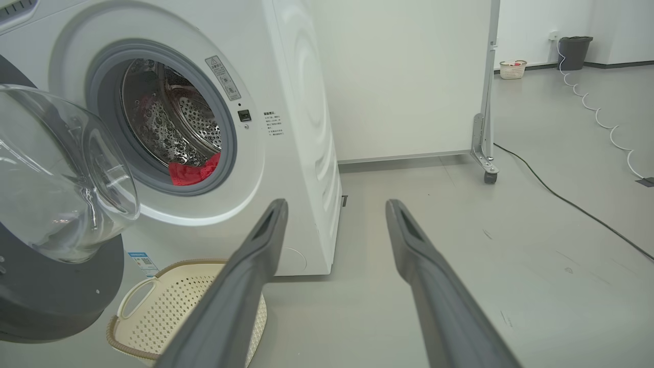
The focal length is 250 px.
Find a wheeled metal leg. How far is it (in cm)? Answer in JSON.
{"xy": [477, 125], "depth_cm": 93.7}
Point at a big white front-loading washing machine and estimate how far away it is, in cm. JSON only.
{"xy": [194, 73], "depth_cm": 43.0}
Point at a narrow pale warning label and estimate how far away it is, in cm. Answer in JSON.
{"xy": [214, 63], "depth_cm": 41.9}
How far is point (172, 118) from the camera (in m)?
0.63
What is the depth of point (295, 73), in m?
0.48
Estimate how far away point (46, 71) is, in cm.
45.3
